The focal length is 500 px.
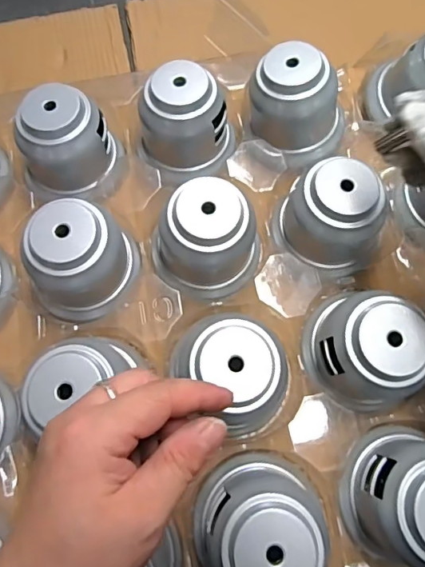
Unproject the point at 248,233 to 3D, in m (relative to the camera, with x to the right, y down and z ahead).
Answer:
(0.027, -0.038, 0.365)

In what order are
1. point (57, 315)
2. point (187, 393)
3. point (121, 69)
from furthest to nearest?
1. point (121, 69)
2. point (57, 315)
3. point (187, 393)

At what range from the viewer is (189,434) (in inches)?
9.20

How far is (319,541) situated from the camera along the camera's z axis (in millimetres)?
304

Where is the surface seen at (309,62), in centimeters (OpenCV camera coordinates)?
(7.8, -17.7, 38.1)

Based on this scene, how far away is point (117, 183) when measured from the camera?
0.45 metres

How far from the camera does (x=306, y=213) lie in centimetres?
36.3

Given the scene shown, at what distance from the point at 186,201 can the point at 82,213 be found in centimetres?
7.4

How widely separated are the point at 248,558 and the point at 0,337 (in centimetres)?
25.3

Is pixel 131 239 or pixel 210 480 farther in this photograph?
pixel 131 239

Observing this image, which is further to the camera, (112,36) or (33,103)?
(112,36)

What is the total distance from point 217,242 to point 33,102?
0.604ft

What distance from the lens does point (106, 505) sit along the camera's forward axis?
20.9 centimetres

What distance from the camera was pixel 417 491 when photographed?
0.31m

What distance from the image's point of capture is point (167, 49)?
60.5 cm

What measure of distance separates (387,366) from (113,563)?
198 millimetres

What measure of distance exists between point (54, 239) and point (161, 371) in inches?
5.15

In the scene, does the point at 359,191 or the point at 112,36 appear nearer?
the point at 359,191

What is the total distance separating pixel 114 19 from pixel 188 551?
1.975ft

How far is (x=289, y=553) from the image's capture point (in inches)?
11.70

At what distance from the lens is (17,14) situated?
2.057ft

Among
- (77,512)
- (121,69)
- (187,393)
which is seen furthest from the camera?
(121,69)

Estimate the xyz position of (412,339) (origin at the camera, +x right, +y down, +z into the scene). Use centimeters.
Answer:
(12.9, 3.5, 32.6)
